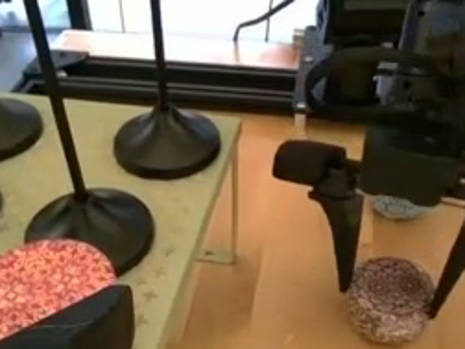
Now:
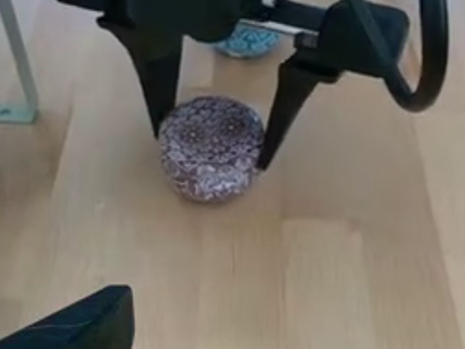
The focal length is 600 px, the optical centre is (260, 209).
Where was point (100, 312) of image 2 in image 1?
on the gripper
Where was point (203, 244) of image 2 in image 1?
out of view
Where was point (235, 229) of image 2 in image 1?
out of view
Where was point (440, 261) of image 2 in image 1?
out of view
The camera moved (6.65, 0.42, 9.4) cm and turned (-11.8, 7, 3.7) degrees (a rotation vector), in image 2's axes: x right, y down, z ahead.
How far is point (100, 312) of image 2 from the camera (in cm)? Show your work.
Same point in image 1: it moves with the camera, so can't triangulate
Depth: about 9.2 cm
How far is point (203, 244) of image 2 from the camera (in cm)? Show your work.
Same point in image 1: out of view, so can't triangulate
Depth: about 34.9 cm
